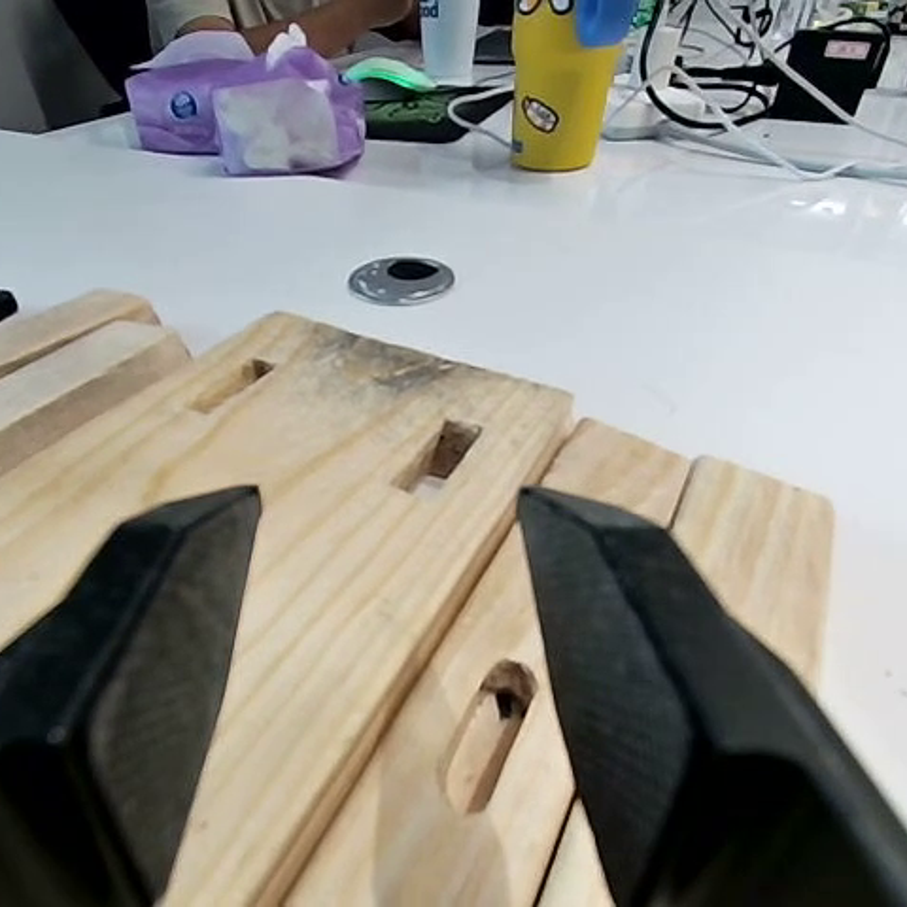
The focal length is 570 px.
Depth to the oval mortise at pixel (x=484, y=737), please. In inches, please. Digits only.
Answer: 4.7
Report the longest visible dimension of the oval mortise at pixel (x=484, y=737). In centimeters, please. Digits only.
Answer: 3.2
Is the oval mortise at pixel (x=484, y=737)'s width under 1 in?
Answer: Yes
